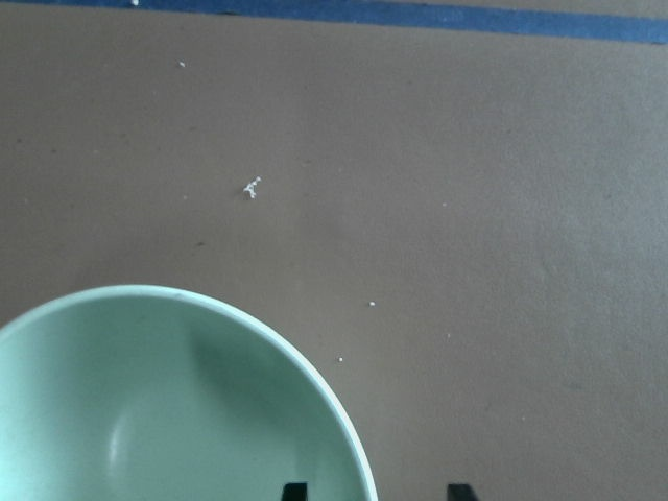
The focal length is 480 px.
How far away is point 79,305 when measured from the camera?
0.437ft

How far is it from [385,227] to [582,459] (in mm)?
111

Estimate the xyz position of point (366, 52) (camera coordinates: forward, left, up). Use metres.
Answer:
(0.192, -0.013, 0.078)

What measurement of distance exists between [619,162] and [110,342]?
0.190 meters

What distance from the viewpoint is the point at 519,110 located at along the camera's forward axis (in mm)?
186

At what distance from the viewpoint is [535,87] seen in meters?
0.186

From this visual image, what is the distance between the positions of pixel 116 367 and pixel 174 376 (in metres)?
0.020

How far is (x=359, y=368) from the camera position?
184 mm

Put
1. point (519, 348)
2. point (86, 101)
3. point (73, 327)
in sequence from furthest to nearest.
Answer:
point (86, 101), point (519, 348), point (73, 327)

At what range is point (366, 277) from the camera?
0.610 ft

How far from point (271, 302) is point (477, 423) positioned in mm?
89

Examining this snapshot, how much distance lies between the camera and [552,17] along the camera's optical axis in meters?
0.187

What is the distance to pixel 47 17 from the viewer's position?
20.5 centimetres

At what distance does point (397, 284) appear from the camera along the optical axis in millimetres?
185

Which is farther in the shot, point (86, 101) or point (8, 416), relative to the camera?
point (86, 101)

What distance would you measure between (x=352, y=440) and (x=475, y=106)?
13.2cm

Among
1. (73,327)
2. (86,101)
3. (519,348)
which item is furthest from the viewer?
(86,101)

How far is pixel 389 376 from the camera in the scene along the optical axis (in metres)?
0.182

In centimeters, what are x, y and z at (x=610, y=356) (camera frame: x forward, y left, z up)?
(17.7, -10.1, -3.9)

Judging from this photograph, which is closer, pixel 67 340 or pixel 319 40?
pixel 67 340

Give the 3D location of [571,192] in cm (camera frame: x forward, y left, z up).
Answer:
(18.2, -8.9, 2.1)

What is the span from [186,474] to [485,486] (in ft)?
0.357
